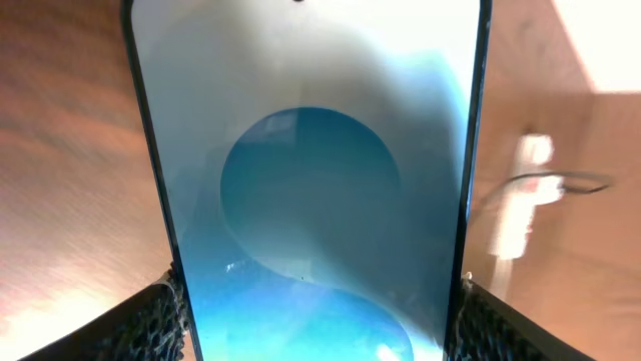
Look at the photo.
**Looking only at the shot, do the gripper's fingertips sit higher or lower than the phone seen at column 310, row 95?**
Lower.

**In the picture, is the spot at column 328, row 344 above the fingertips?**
No.

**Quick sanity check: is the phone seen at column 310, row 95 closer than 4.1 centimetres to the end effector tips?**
No.

